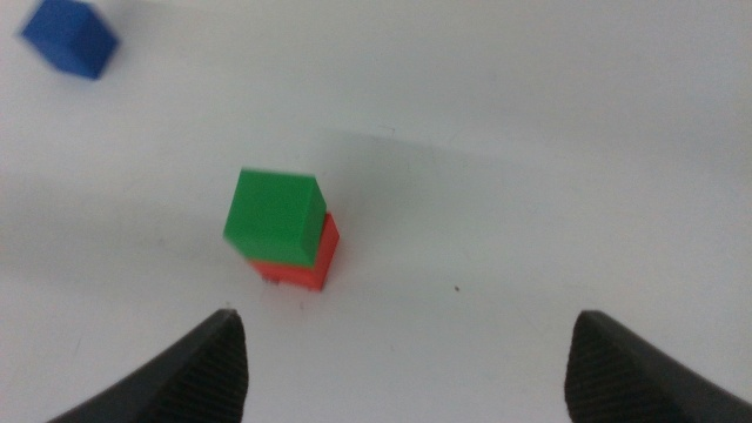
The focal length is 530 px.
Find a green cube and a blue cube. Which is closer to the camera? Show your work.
Green cube: pixel (277, 209), depth ≈ 34.6 cm
Blue cube: pixel (66, 31), depth ≈ 47.4 cm
Comparison: 34.6 < 47.4
Answer: green cube
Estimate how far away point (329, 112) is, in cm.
49.0
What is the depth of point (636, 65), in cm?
49.4
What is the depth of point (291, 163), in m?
0.473
